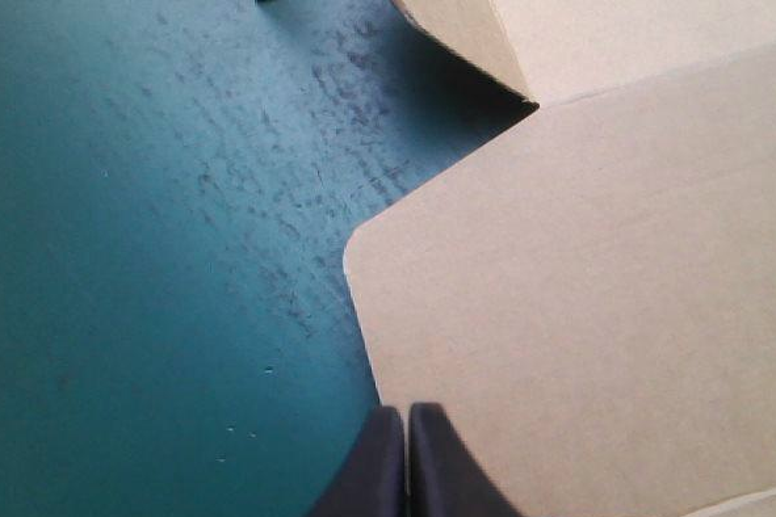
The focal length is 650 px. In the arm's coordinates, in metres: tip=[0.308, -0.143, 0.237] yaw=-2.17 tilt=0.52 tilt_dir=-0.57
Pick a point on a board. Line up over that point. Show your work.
Board: pixel (615, 289)
Where the gripper would land: (410, 412)
Gap right in the image ≈ 0.091 m
Gap up in the image ≈ 0.051 m
Image right, in the arm's axes = (cos(yaw), sin(yaw)) = (cos(-2.17), sin(-2.17)) = (-0.564, -0.826)
Image up, in the arm's axes = (-sin(yaw), cos(yaw)) = (0.826, -0.564)
Move = gap right × image right + gap up × image up = 0.091 × (-0.564, -0.826) + 0.051 × (0.826, -0.564) = (-0.009, -0.104) m
Goal = tip + move = (0.308, -0.143) + (-0.009, -0.104) = (0.299, -0.247) m
Distance to move = √((-0.009)² + (-0.104)²) = 0.104 m
Lined up already (within 0.02 m)? 0.104 ≥ 0.02, so no
